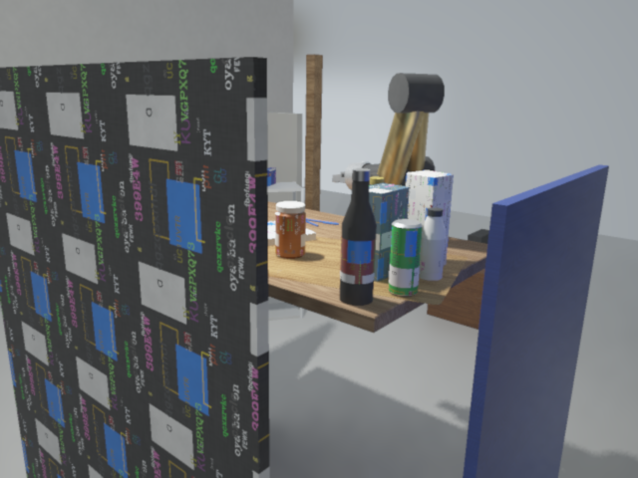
What's the distance from my viewpoint to the point at column 433, row 240 (millimetres)?
1019
What's the distance from my viewpoint to the can at column 405, row 257 (millimetres)?
928
What's the distance from my viewpoint to the jar at column 290, row 230 (millimetres)?
1137
What's the distance from my viewpoint to the bottle at column 358, row 244 (millimetres)?
880
What's the distance from my viewpoint to the point at column 238, row 424 (millimetres)?
693
What's the distance from my viewpoint to the point at column 199, row 206 (millimetres)?
656
Give the depth of the point at column 394, row 171 relative to the camera. I need it in millimetres.
1230
Give me the depth of the point at column 360, row 248. I need it in millimetres.
882
